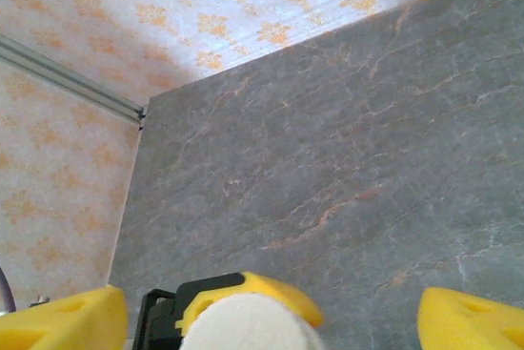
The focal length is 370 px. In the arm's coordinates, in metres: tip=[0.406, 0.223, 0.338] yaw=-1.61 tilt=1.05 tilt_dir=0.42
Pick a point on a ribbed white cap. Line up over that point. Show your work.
Ribbed white cap: at (247, 347)
Going straight down, the gripper lands at: (495, 330)
Gap right in the picture ≈ -0.017 m
Gap up in the picture ≈ -0.010 m
Picture right, in the arm's axes = (cos(yaw), sin(yaw)) = (cos(-1.61), sin(-1.61)) = (-0.039, -0.999)
Picture up, in the arm's axes = (-sin(yaw), cos(yaw)) = (0.999, -0.039)
Move = gap right × picture right + gap up × picture up = -0.017 × (-0.039, -0.999) + (-0.010) × (0.999, -0.039) = (-0.009, 0.017) m
New position = tip + move = (0.406, 0.223) + (-0.009, 0.017) = (0.397, 0.240) m
Distance to move = √((-0.009)² + 0.017²) = 0.019 m
Lined up to begin with (within 0.02 m)? 0.019 < 0.02, so yes
